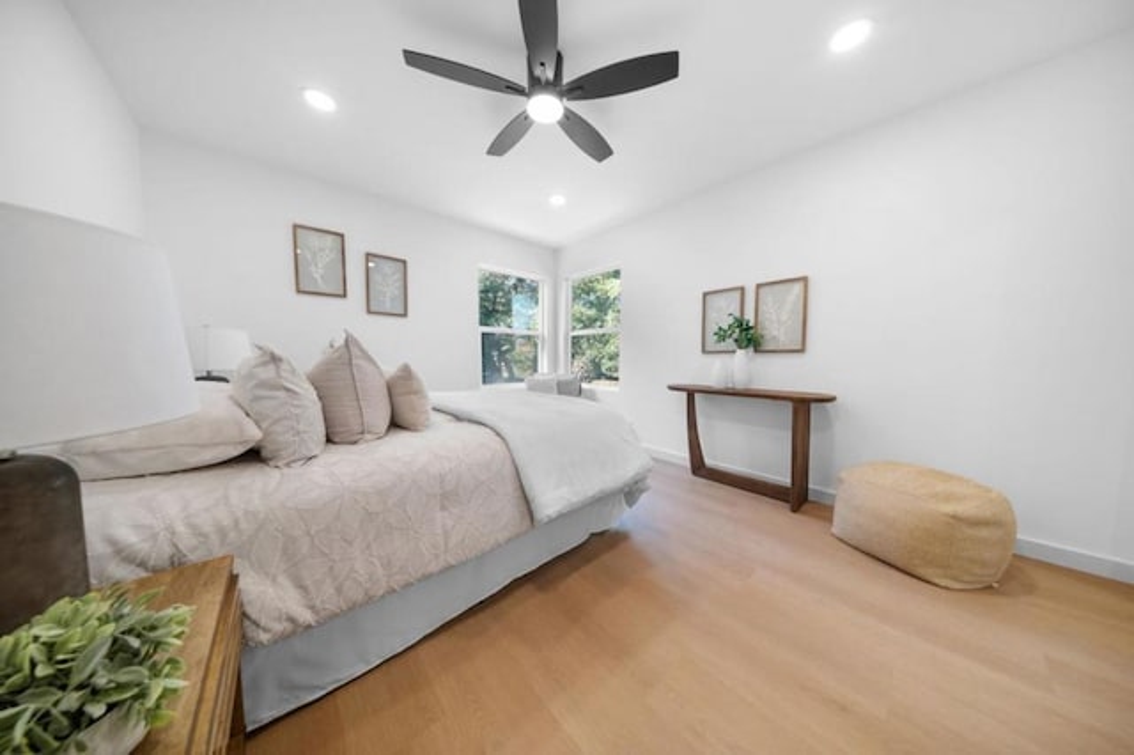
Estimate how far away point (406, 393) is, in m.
1.579
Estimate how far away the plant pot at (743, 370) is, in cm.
271.3
